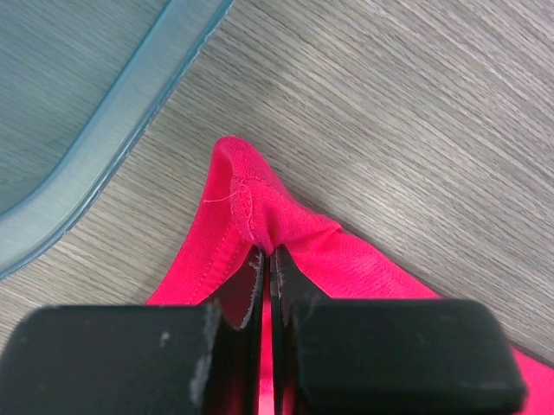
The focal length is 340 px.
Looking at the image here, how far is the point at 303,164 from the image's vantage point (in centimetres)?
16.4

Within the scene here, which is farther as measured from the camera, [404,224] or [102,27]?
[404,224]

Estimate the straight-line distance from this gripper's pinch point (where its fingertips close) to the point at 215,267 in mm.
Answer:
31

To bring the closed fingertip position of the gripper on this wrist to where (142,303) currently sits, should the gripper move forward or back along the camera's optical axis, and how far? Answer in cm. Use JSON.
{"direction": "forward", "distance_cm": 2.5}

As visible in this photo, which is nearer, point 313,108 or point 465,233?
point 313,108

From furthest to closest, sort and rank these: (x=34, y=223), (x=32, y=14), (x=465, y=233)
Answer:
(x=465, y=233) → (x=32, y=14) → (x=34, y=223)

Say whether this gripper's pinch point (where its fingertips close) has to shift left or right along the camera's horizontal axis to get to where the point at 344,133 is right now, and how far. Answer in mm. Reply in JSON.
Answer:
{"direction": "right", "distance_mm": 35}

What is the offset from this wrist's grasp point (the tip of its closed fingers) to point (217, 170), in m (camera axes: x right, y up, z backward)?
(-0.024, 0.036, -0.003)

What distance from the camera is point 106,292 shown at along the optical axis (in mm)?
171

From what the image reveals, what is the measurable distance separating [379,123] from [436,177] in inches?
1.63

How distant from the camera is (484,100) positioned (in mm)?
163

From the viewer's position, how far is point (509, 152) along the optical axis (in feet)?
0.56

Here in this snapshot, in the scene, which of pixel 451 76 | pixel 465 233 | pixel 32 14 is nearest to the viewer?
pixel 32 14

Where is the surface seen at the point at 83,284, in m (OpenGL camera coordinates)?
(-0.098, -0.038, -0.169)

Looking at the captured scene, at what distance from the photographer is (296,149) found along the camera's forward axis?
16.2cm

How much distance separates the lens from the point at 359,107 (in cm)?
15.9

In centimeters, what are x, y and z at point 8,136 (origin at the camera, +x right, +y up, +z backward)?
(-12.0, 3.3, -14.9)

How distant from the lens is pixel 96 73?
0.15m

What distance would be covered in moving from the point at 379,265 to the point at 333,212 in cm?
3.6

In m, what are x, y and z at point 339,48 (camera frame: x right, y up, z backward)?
(0.028, 0.072, -0.152)

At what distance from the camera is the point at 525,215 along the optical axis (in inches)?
7.08

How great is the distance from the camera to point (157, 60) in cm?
7.6

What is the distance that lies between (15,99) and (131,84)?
0.11m

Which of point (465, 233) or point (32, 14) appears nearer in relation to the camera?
point (32, 14)

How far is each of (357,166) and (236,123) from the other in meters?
0.06

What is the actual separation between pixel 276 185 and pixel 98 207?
0.282 feet

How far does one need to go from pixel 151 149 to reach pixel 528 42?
0.601 ft
